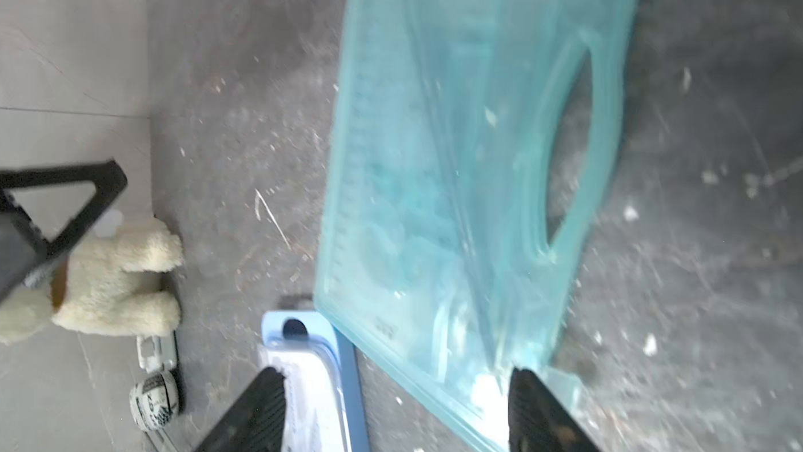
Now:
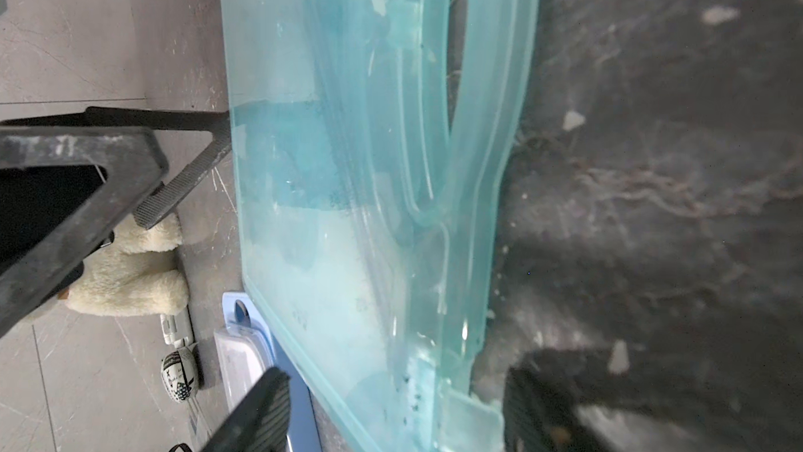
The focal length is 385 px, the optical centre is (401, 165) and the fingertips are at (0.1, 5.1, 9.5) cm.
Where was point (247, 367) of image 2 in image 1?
[300, 376]
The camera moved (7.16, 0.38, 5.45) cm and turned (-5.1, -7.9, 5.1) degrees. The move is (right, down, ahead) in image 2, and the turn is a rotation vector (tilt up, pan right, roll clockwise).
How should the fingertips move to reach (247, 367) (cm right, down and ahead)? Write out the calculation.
In image 1: (300, 376)
Lens distortion: small
With the camera's turn undone = (300, 376) rotated by (5.1, 7.9, -5.1) degrees = (374, 335)
Parallax in x = 374 − 247 = 127 px
Pixels from centre = 374 − 401 = -27 px
Depth = (focal length × move right − pixels from centre × move ahead) ÷ parallax = (385 × 7.16 − (-27) × 5.45) ÷ 127 = (2756.6 − (-147.15)) ÷ 127 = 2903.75 ÷ 127 = 22.9 cm
Right of the camera ≈ -9.2 cm
Down from the camera ≈ 11.2 cm
Offset = (right, down, depth) − fingertips = (-9.2, 11.2, 22.9) − (0.1, 5.1, 9.5) = (-9.3, 6.1, 13.4) cm
Is that point where the fingertips would close? no
